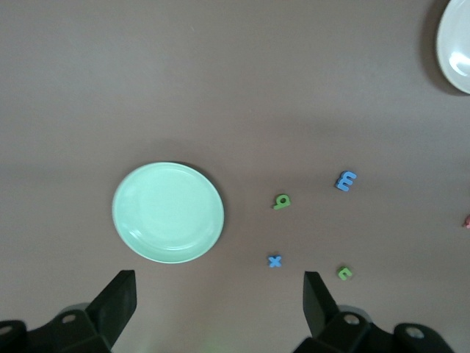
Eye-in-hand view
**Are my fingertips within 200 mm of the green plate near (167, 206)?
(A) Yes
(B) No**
B

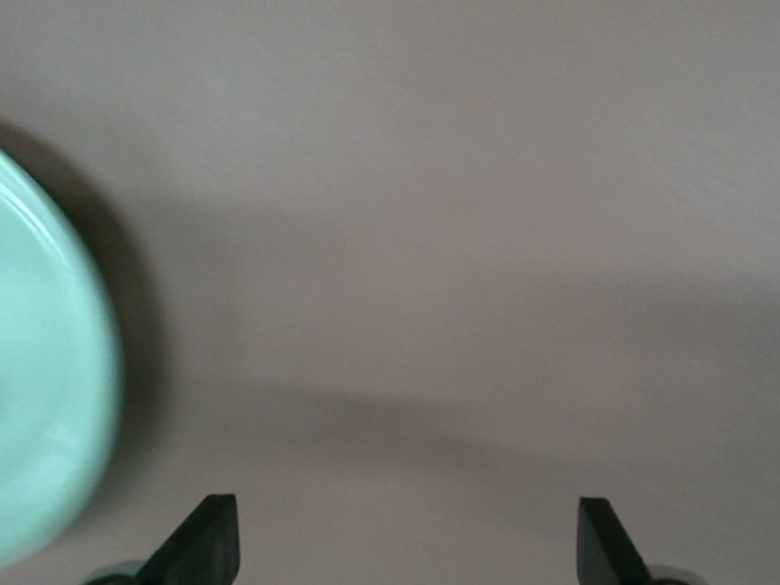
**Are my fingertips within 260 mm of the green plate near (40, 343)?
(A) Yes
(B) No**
A

